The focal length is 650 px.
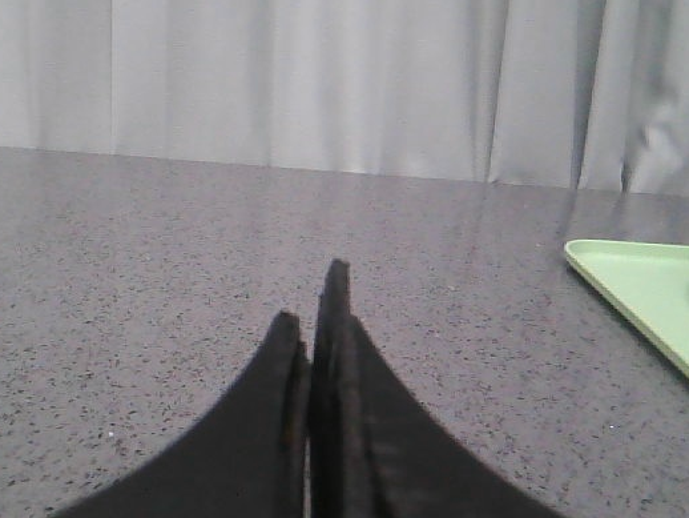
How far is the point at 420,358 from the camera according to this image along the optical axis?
35.8 cm

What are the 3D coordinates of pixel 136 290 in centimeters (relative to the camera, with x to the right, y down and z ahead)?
(-13.0, 2.0, 40.6)

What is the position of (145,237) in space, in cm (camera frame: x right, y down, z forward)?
(-15.2, -1.6, 49.6)

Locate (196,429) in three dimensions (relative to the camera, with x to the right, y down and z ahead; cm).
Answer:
(-1.7, 1.9, 7.5)

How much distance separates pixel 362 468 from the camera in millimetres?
70

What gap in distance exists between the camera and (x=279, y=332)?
10.9 centimetres

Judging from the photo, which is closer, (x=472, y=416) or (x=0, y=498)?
(x=0, y=498)

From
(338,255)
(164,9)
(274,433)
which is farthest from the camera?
(164,9)

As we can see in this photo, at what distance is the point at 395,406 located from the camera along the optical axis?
0.272 ft

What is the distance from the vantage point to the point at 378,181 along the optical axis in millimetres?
734

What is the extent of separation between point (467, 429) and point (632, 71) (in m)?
0.59

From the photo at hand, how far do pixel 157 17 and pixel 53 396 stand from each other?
20.04 inches

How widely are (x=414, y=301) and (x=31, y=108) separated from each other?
0.52 meters

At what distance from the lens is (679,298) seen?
0.47 m

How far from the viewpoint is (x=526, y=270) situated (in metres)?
0.50

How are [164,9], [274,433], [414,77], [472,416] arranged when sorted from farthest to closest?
[414,77], [164,9], [472,416], [274,433]

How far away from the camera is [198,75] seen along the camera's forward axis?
710 mm

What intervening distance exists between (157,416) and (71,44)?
1.787 feet

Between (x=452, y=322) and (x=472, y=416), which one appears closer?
(x=472, y=416)

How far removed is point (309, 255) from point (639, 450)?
0.26m

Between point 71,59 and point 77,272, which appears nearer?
point 77,272

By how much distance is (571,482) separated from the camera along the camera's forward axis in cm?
27.5

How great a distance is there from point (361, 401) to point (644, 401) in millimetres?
303
